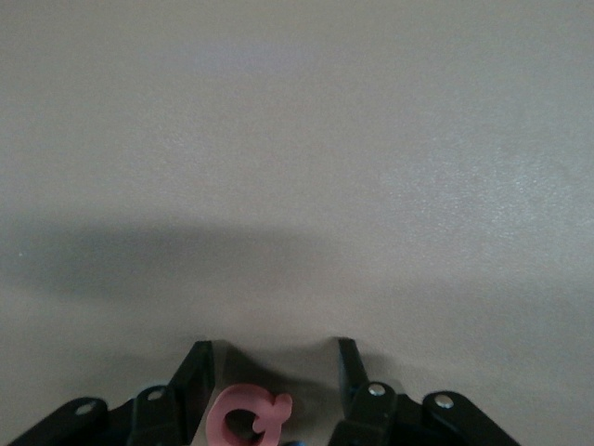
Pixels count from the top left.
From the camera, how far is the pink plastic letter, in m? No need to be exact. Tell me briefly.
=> Looking through the camera, the pink plastic letter is about 0.15m away.
